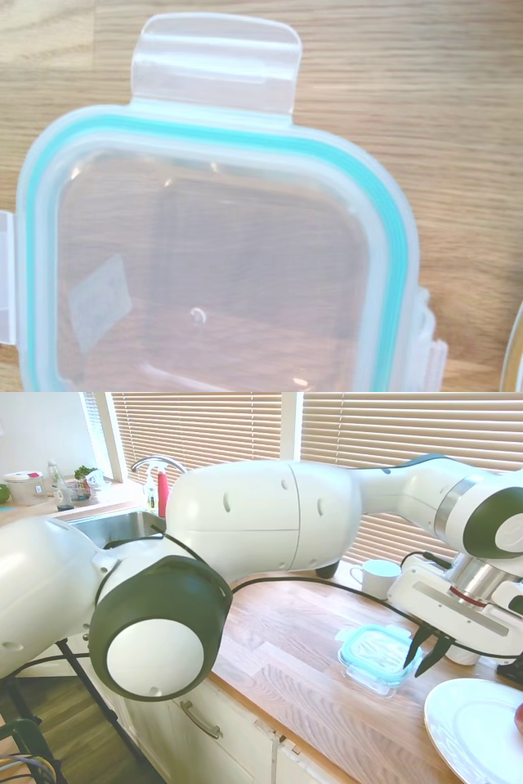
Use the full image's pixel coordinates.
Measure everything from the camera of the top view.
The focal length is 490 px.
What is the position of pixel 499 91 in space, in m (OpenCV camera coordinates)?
(0.086, -0.040, 0.183)

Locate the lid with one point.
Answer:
(213, 254)

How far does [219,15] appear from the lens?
20.4 cm

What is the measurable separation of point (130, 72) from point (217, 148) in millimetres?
53

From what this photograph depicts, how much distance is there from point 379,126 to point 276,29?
0.187 ft

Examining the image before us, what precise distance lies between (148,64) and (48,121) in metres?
0.059

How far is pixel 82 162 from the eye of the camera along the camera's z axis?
0.732 feet

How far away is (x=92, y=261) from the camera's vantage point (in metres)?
0.232

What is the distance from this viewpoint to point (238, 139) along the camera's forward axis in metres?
0.205

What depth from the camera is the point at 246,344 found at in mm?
222

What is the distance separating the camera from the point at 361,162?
0.646ft

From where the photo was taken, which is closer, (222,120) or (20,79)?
(222,120)

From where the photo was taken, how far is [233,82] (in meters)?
0.204

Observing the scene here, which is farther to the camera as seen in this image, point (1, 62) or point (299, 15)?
point (1, 62)

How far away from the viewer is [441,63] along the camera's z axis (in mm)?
187

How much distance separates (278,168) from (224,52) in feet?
0.174

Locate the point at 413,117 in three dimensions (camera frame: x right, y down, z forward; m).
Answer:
(0.057, -0.032, 0.192)
